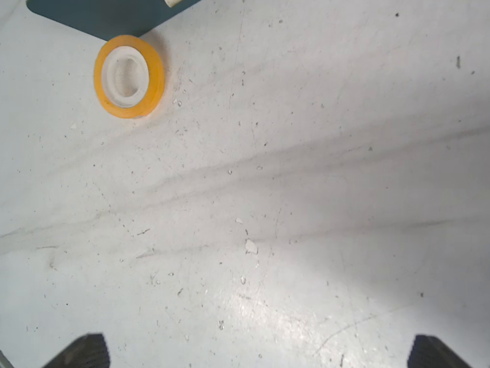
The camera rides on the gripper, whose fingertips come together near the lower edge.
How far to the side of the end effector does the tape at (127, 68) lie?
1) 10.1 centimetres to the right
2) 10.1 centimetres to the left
2
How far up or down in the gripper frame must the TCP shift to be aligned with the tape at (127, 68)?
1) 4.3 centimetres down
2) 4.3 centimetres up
2
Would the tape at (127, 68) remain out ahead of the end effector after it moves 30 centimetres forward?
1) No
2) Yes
1
